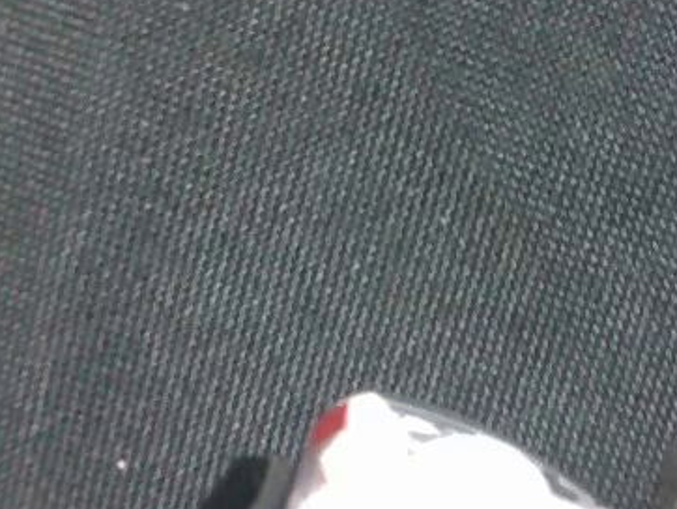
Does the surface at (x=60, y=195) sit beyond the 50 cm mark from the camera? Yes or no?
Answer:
No
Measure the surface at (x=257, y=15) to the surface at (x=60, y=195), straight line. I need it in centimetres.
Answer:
Around 4.5 cm.
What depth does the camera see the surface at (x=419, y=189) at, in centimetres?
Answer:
19.1 cm or so.
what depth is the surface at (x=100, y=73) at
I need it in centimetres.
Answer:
About 19.5 cm.
